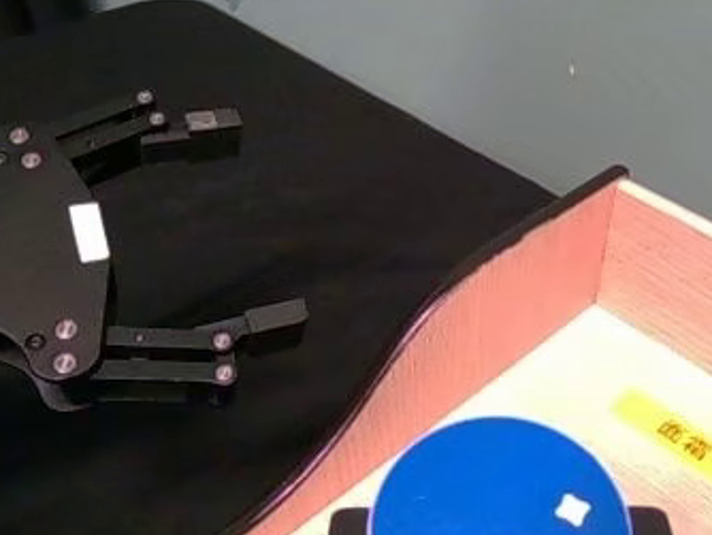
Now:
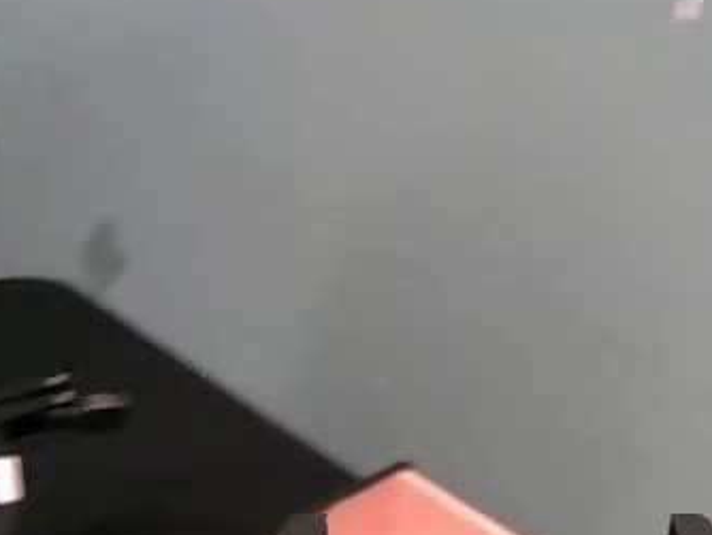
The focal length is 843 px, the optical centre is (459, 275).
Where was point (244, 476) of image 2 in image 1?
[415, 200]
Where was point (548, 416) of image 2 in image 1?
out of view
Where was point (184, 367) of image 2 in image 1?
[335, 82]
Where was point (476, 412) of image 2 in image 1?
[701, 97]
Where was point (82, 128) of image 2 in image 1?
out of view
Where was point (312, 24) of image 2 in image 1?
out of view
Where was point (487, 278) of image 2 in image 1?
out of view
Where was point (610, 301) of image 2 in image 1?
out of view
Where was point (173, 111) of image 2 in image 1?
out of view
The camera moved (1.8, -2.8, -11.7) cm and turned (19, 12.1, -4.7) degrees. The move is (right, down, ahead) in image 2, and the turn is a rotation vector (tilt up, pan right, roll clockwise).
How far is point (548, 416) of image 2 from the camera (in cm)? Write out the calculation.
Match in image 1: out of view, so can't triangulate
Estimated depth ≈ 51.4 cm
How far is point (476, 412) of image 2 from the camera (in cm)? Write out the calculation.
Match in image 1: (701, 97)
Lens distortion: small
Corrected for the turn = (701, 97) rotated by (-19, -12.1, 4.7) degrees = (516, 394)
Disparity in x = 516 − 476 = 40 px
Pixels from centre = 516 − 459 = 57 px
Depth = (focal length × move right − pixels from centre × move ahead) / disparity = (843 × 1.8 − 57 × (-11.7)) / 40 = (1517.4 − (-666.9)) / 40 = 2184.3 / 40 = 54.6 cm
